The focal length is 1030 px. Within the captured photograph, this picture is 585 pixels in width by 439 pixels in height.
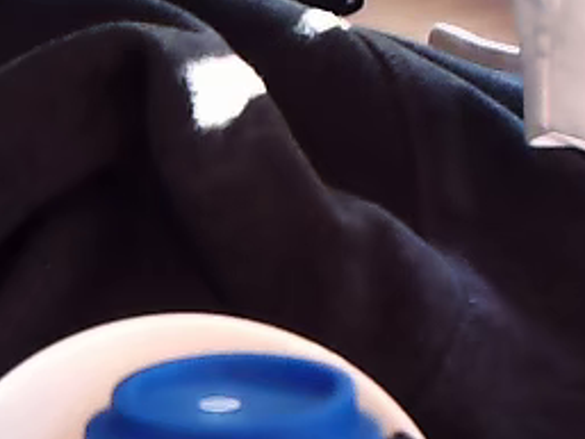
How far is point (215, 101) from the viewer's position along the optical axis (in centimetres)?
25.8

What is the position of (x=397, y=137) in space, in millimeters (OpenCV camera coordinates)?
(30, -24, 303)

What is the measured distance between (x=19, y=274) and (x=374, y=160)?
0.108 m

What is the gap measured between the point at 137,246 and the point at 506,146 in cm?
11.1

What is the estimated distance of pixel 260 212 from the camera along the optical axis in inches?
10.10

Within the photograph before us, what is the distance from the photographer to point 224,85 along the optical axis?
26.0cm

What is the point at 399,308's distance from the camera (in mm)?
261

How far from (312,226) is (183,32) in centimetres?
5.9

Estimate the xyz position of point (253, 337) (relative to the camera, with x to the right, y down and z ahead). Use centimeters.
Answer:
(-0.7, 2.2, 19.0)

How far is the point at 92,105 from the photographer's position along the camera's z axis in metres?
0.252

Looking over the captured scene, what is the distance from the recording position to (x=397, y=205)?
29.8cm

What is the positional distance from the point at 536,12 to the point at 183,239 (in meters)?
0.103

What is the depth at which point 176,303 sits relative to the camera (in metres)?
0.267

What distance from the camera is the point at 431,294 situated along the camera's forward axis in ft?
0.872

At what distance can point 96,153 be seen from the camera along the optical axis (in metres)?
0.257

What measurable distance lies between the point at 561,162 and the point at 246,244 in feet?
0.330

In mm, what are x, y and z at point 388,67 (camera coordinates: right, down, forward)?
(28, -45, 305)
